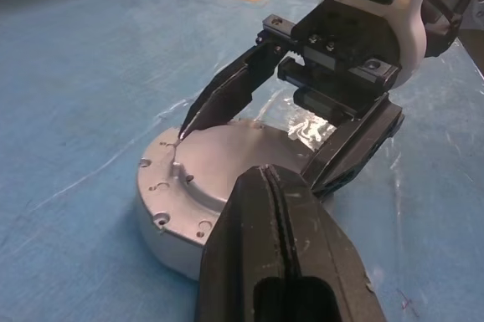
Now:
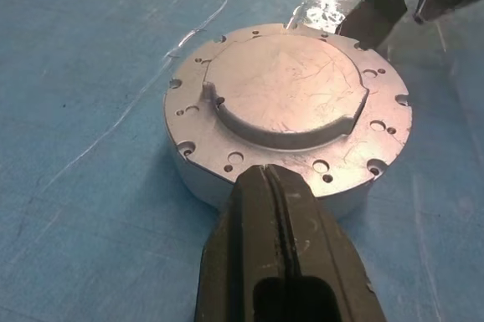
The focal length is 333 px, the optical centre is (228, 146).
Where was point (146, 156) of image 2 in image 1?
[121, 196]
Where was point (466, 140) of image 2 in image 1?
[390, 221]
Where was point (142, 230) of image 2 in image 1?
[105, 255]
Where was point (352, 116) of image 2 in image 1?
hidden
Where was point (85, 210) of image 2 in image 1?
[62, 232]
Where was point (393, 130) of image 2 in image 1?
hidden
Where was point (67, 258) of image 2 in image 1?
[37, 269]
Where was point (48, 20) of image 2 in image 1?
[66, 72]
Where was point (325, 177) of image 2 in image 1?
hidden
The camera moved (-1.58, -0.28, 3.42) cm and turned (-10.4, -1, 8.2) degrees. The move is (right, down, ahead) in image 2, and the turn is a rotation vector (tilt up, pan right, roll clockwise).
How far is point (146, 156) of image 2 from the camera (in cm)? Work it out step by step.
Same point in image 1: (121, 196)
Lens distortion: small
Without the rotation = (121, 196) rotated by (10.4, 1, -8.2) degrees = (133, 149)
Disparity in x = 133 − 146 = -13 px
Pixels from centre = 133 − 228 = -95 px
Depth = (focal length × move right − pixels from centre × move ahead) / disparity = (333 × (-1.58) − (-95) × 3.42) / (-13) = (-526.14 − (-324.9)) / (-13) = -201.24 / (-13) = 15.5 cm
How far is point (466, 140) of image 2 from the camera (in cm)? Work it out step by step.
Same point in image 1: (390, 221)
Lens distortion: small
Without the rotation = (390, 221) rotated by (10.4, 1, -8.2) degrees = (399, 136)
Disparity in x = 399 − 466 = -67 px
Pixels from centre = 399 − 228 = 171 px
Depth = (focal length × move right − pixels from centre × move ahead) / disparity = (333 × (-1.58) − 171 × 3.42) / (-67) = (-526.14 − 584.82) / (-67) = -1110.96 / (-67) = 16.6 cm
